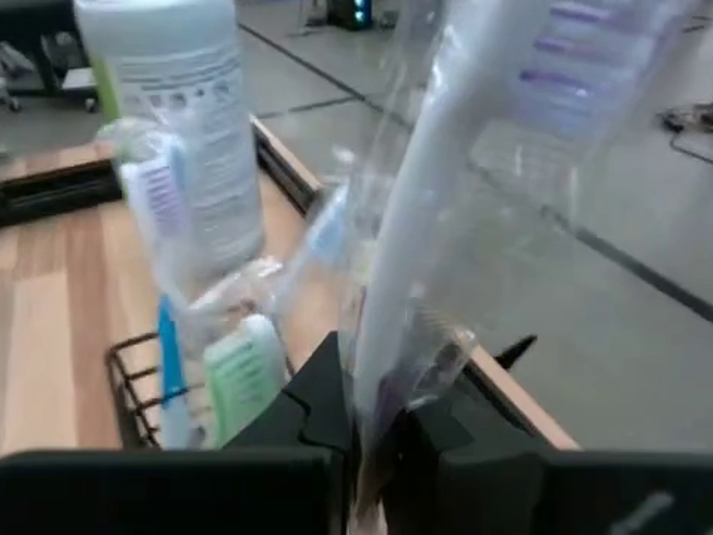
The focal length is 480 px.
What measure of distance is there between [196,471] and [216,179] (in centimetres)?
34.8

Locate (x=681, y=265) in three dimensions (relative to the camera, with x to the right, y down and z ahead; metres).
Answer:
(1.145, -0.008, 1.805)

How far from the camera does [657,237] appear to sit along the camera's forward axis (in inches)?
76.04

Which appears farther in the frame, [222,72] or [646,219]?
[646,219]

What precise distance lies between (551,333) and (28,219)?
4.713 ft

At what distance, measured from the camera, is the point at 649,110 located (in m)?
2.883

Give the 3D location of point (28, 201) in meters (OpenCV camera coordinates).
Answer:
(-0.344, -0.070, 0.471)

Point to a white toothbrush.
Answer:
(410, 223)

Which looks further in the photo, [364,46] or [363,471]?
[364,46]

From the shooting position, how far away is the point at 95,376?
1.049 ft

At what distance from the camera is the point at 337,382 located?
0.253ft

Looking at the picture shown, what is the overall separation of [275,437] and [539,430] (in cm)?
25.6

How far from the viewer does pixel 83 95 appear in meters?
2.930

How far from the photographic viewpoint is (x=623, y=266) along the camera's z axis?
1.795 meters

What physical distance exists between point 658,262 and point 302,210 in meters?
1.741

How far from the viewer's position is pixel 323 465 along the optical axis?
35 mm

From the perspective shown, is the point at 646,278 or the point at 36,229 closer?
the point at 36,229

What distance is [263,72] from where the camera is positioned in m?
3.479
